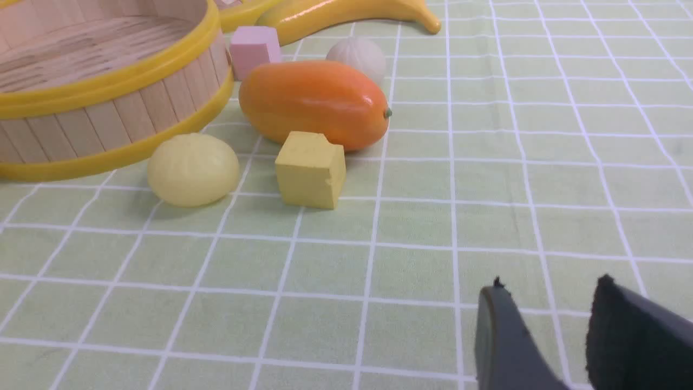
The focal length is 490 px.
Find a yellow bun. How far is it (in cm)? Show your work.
Location: (192, 169)
Edge pixels: (147, 178), (238, 162)
Size in the image = sqrt((238 - 147)^2 + (178 - 162)^2) = 92 px
Actual size ≈ 5.7 cm
Depth = focal length * actual size / size in the image = 490 * 5.7 / 92 = 30.4 cm
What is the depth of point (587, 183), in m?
0.305
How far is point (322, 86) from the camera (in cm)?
32.0
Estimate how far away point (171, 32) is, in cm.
45.5
